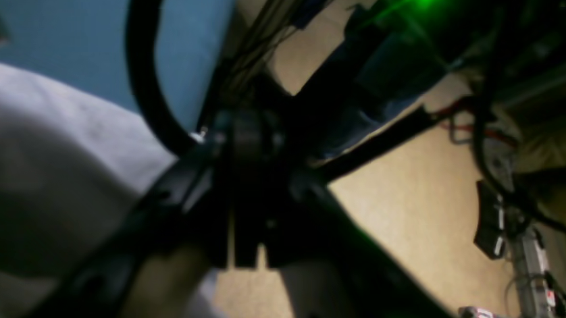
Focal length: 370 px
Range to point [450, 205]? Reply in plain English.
Roughly 1.63 meters.
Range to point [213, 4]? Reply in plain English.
Roughly 0.31 meters.
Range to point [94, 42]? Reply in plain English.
Roughly 0.24 meters.
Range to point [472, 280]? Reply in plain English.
Roughly 1.50 meters.
